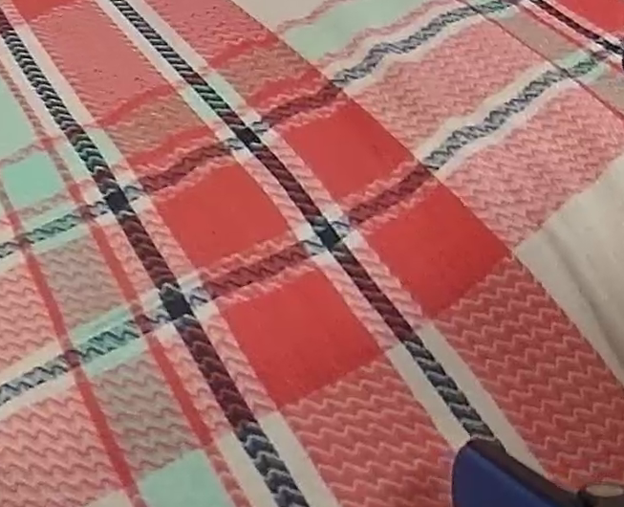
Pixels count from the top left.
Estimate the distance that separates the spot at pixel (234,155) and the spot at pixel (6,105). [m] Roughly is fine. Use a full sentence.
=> Between the spot at pixel (234,155) and the spot at pixel (6,105), the distance is 0.09 metres.
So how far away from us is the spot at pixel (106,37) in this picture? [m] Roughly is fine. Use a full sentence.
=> The spot at pixel (106,37) appears at a camera distance of 0.27 metres.
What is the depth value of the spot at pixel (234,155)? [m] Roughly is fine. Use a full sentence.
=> Relative to the camera, the spot at pixel (234,155) sits at a depth of 0.22 metres.
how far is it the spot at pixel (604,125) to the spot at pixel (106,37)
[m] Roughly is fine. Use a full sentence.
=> The distance of the spot at pixel (604,125) from the spot at pixel (106,37) is about 0.19 metres.
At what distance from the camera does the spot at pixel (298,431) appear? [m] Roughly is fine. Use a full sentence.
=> The spot at pixel (298,431) appears at a camera distance of 0.17 metres.
